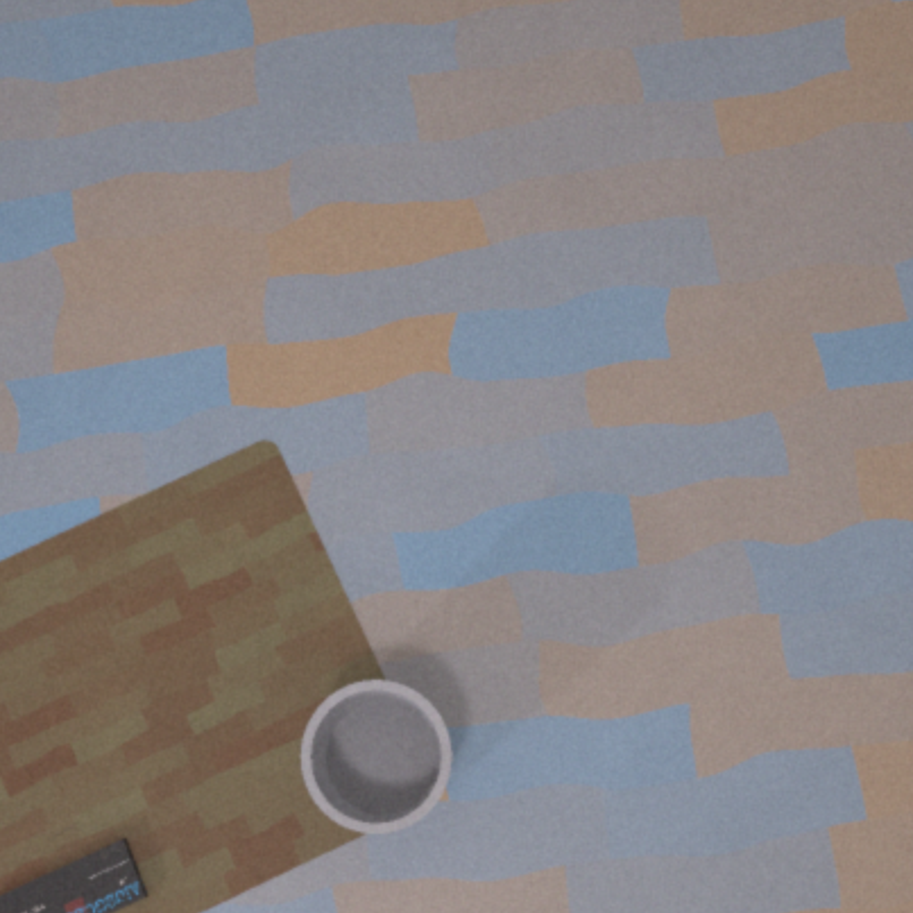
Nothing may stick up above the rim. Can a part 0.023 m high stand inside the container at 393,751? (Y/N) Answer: Y
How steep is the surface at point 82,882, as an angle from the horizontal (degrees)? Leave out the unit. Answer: 0
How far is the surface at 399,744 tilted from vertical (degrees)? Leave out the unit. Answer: 90
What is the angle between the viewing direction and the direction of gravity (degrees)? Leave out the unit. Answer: 15
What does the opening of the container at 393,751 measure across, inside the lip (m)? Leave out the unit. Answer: 0.062
